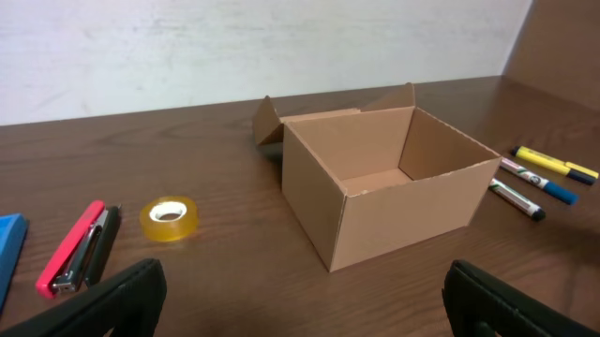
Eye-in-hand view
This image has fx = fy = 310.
A tight bounding box around the yellow tape roll must grow to also include the blue block seen at (13, 223). Which side edge has to be pushed outward, the left or right one?
Answer: left
Turning the picture a quarter turn clockwise, is the yellow tape roll then below or above the blue block seen at (13, 223)?
Answer: below
